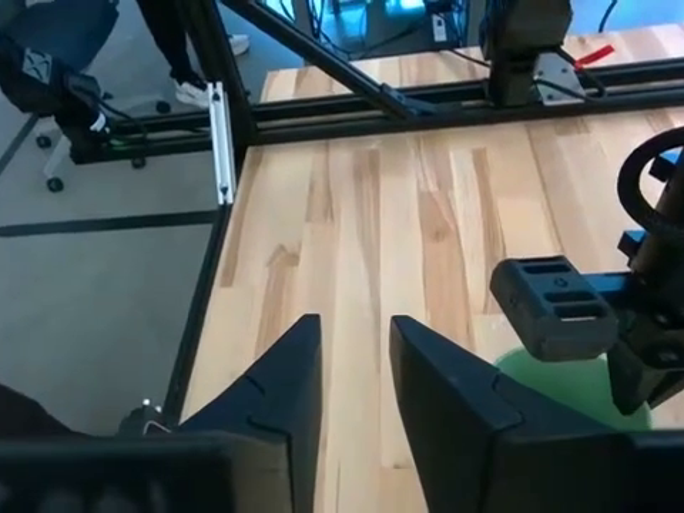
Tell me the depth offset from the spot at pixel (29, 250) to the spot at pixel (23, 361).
Approximately -0.3 m

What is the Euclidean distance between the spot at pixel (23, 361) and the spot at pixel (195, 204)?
Approximately 0.8 m

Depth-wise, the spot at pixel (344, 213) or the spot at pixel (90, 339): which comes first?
The spot at pixel (344, 213)

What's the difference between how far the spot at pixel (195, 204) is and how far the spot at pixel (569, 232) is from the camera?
Approximately 1.4 m

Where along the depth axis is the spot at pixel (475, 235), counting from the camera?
Approximately 0.5 m

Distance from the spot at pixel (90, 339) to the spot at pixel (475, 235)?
Approximately 1.5 m

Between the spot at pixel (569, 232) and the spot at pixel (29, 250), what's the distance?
Approximately 2.1 m

